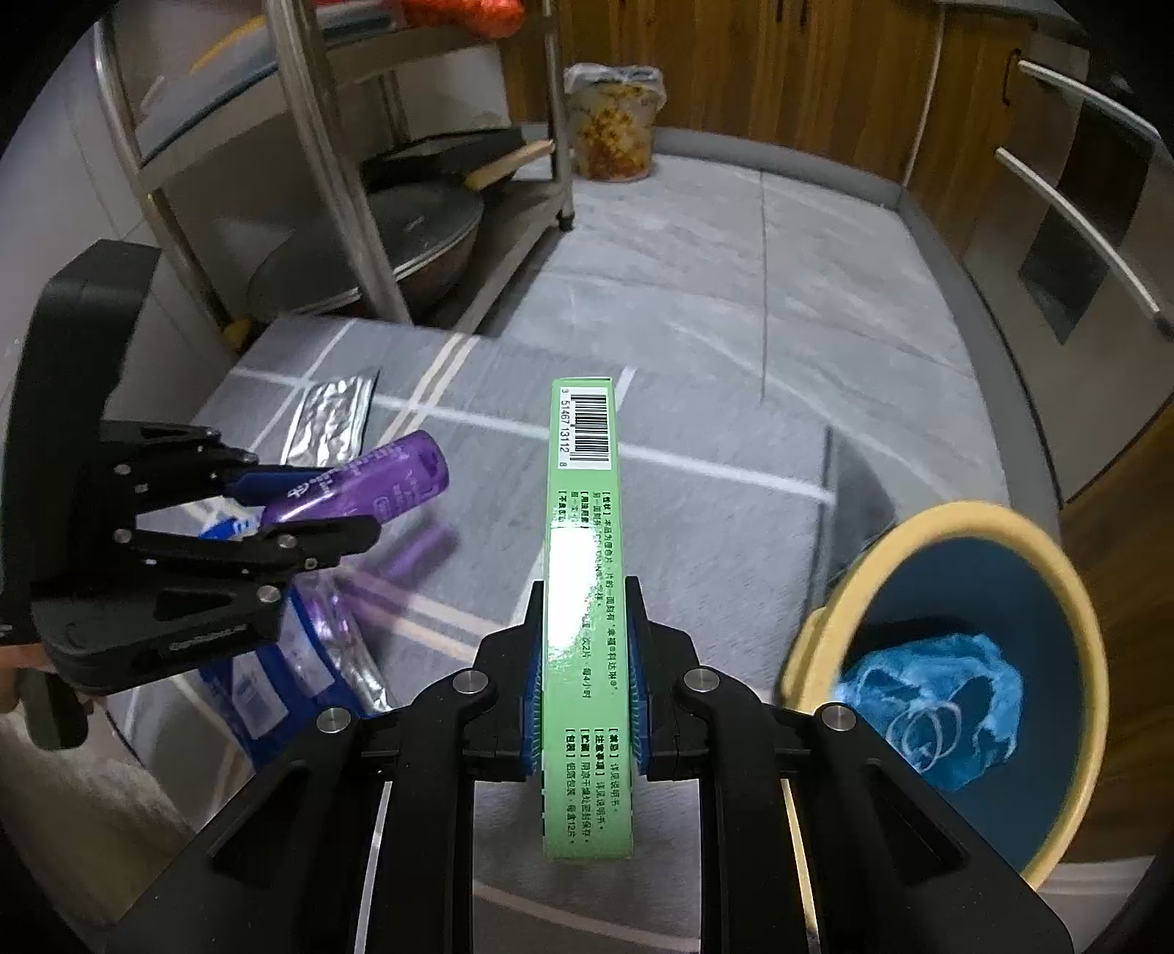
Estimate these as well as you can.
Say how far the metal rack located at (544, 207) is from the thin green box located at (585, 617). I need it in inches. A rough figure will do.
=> about 30 inches
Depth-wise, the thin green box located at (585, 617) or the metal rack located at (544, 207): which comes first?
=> the thin green box
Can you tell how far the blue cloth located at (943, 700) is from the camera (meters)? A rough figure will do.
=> about 0.23 meters
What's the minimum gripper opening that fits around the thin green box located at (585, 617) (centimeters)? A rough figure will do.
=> about 2 centimeters
